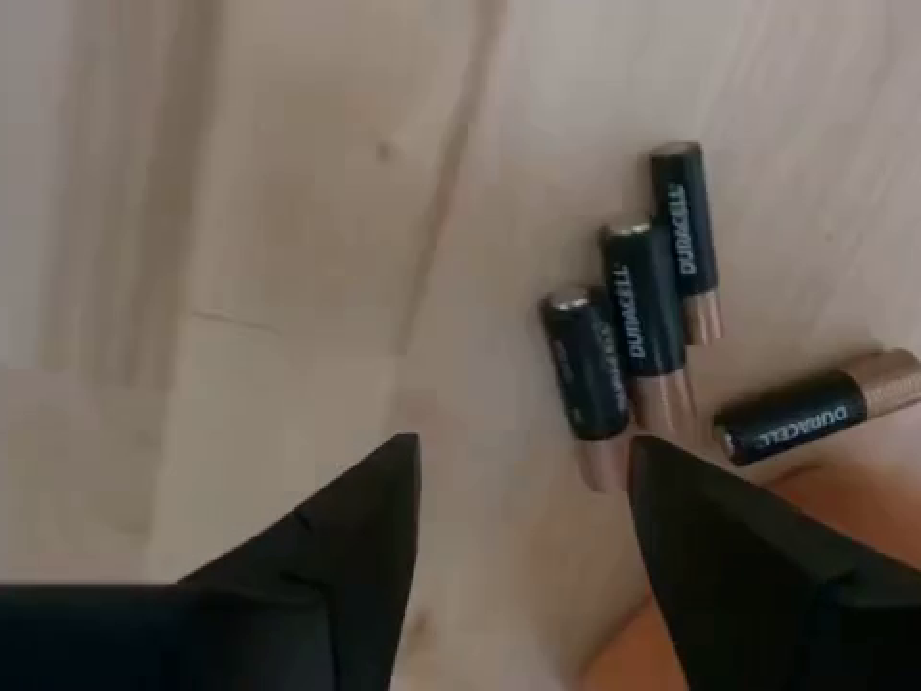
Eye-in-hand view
More than 0.03 m wide: is that true of the small dark battery located at (580,338)?
A: Yes
B: No
-> B: No
If I'm looking through this camera, how far away is the small dark battery located at (580,338)?
A: 0.043 m
B: 0.134 m
C: 0.076 m
-> B: 0.134 m
